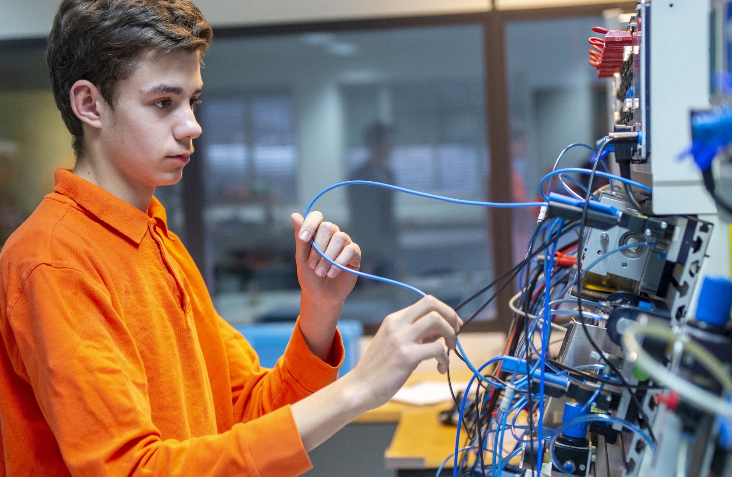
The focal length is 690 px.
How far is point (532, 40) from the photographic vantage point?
342 centimetres

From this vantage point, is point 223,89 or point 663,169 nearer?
point 663,169

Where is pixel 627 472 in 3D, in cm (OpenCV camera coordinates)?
(32, 28, 82)

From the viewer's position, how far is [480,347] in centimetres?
329

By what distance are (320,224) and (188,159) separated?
0.24 meters

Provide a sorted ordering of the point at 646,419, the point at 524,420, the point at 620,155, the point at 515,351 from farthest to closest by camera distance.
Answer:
the point at 524,420
the point at 515,351
the point at 620,155
the point at 646,419

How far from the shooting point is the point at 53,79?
3.84 feet

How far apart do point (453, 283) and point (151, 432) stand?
287 cm

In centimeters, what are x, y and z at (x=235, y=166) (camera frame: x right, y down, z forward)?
(-70, -39, 379)

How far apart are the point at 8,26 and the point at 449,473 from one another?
9.83 ft

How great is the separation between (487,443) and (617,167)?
23.6 inches

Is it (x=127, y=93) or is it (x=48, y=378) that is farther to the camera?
(x=127, y=93)

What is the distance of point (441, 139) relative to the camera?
3.65 meters

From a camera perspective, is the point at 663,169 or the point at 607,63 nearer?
the point at 663,169

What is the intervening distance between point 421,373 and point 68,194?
2315mm

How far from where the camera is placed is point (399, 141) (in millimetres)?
3705

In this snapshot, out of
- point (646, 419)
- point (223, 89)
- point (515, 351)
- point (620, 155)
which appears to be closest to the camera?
point (646, 419)

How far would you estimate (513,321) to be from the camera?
1.38 metres

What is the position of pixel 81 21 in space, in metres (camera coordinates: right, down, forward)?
(-0.44, -0.33, 1.10)

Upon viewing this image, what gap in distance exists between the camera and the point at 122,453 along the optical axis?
867mm

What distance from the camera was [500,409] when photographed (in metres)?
1.06

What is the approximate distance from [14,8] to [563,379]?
3485 millimetres

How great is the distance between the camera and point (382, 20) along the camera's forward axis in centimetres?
332
